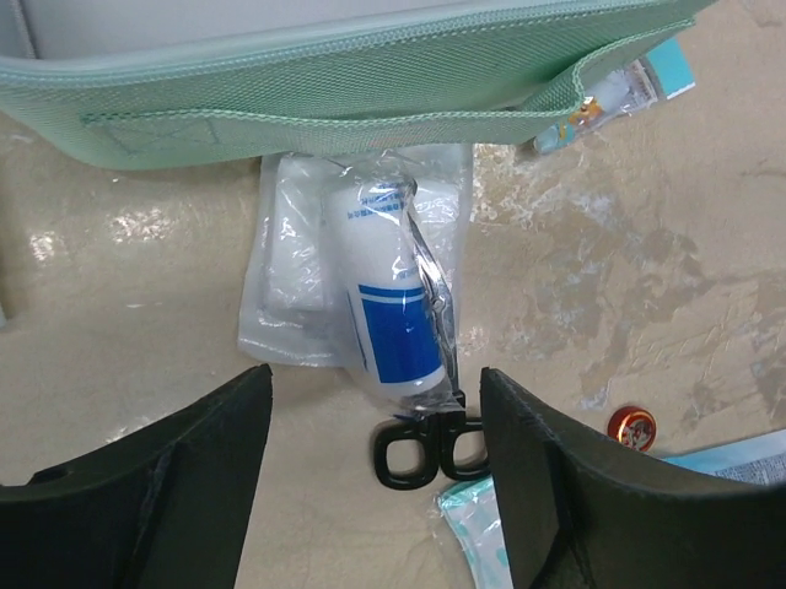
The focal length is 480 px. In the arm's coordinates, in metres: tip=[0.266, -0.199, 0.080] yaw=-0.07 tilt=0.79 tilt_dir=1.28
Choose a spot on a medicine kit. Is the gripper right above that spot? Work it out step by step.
Medicine kit: pixel (307, 86)
Where the gripper would land: (354, 351)
Offset right in the image ≈ -0.021 m
Offset up in the image ≈ 0.082 m
Image right, in the arm's axes = (cos(yaw), sin(yaw)) = (cos(-0.07), sin(-0.07)) = (0.998, -0.070)
Image up, in the arm's axes = (-sin(yaw), cos(yaw)) = (0.070, 0.998)
Move = offset right · image right + offset up · image up = -0.021 · (0.998, -0.070) + 0.082 · (0.070, 0.998) = (-0.015, 0.083) m
New position = tip + move = (0.266, -0.199) + (-0.015, 0.083) = (0.251, -0.116) m
Length of the move = √((-0.015)² + 0.083²) = 0.084 m
Lined up (within 0.02 m)? 0.084 ≥ 0.02, so no
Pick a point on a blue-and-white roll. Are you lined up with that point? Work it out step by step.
Blue-and-white roll: pixel (393, 307)
Where the gripper would land: (354, 351)
Offset right in the image ≈ 0.013 m
Offset up in the image ≈ 0.019 m
Image right, in the arm's axes = (cos(yaw), sin(yaw)) = (cos(-0.07), sin(-0.07)) = (0.998, -0.070)
Image up, in the arm's axes = (-sin(yaw), cos(yaw)) = (0.070, 0.998)
Move = offset right · image right + offset up · image up = 0.013 · (0.998, -0.070) + 0.019 · (0.070, 0.998) = (0.014, 0.018) m
New position = tip + move = (0.266, -0.199) + (0.014, 0.018) = (0.280, -0.181) m
Length of the move = √(0.014² + 0.018²) = 0.023 m
Lined up (within 0.02 m)? 0.023 ≥ 0.02, so no
